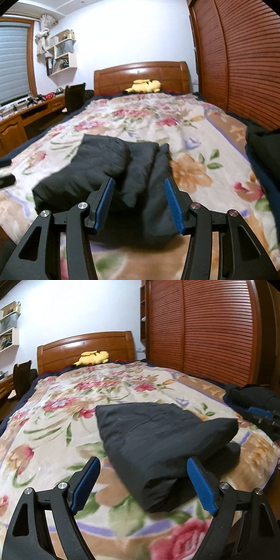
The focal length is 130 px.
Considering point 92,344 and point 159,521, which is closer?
point 159,521

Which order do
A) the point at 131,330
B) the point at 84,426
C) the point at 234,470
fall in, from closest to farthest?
the point at 234,470 → the point at 84,426 → the point at 131,330

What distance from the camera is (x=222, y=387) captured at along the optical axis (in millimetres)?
655

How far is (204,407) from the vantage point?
0.514 meters

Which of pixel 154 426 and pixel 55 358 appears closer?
pixel 154 426

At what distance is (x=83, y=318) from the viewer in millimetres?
1311

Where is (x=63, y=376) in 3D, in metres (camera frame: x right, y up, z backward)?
(-0.815, 0.472, -1.195)

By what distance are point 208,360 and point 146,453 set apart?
2.928 feet

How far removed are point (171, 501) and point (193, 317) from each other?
3.719 ft

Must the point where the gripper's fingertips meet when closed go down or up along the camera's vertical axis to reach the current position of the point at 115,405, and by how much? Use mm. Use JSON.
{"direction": "up", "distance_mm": 78}

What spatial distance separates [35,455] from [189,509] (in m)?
0.415

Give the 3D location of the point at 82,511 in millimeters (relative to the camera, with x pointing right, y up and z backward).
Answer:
(-104, -161, -178)

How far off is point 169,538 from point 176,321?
134.5cm

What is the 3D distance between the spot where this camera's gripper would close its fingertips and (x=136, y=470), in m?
0.062

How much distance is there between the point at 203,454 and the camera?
169 mm

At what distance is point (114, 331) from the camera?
1579 millimetres

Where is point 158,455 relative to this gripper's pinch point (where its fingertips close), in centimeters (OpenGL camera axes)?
(2.3, -0.9, -5.0)

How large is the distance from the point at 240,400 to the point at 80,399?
73.8 centimetres

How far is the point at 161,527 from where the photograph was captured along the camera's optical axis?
0.154 metres

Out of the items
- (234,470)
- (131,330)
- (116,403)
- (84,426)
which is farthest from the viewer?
(131,330)

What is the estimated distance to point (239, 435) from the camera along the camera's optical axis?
334 millimetres

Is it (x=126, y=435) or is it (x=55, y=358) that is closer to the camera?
(x=126, y=435)

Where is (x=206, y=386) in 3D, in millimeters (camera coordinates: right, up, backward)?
(360, 184, -647)

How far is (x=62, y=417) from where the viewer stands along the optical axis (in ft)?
1.605

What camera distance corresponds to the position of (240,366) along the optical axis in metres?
0.569

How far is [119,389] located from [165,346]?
835 mm

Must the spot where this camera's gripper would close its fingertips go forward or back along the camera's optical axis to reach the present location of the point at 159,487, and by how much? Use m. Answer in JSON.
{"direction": "forward", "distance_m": 0.026}
